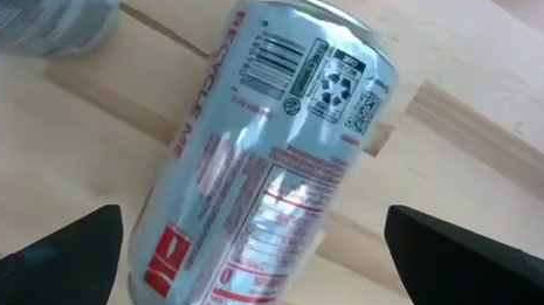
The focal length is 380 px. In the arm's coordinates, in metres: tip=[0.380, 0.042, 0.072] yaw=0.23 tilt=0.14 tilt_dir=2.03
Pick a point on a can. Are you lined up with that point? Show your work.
Can: at (18, 4)
Going straight down, the gripper lands at: (256, 164)
Gap right in the picture ≈ -0.059 m
Gap up in the picture ≈ 0.059 m
Picture right, in the arm's axes = (cos(yaw), sin(yaw)) = (cos(0.23), sin(0.23)) = (0.974, 0.228)
Picture up, in the arm's axes = (-sin(yaw), cos(yaw)) = (-0.228, 0.974)
Move = gap right · picture right + gap up · picture up = -0.059 · (0.974, 0.228) + 0.059 · (-0.228, 0.974) = (-0.071, 0.044) m
Goal = tip + move = (0.380, 0.042) + (-0.071, 0.044) = (0.309, 0.086) m
Distance to move = √((-0.071)² + 0.044²) = 0.084 m
Lined up (within 0.02 m)? 0.084 ≥ 0.02, so no
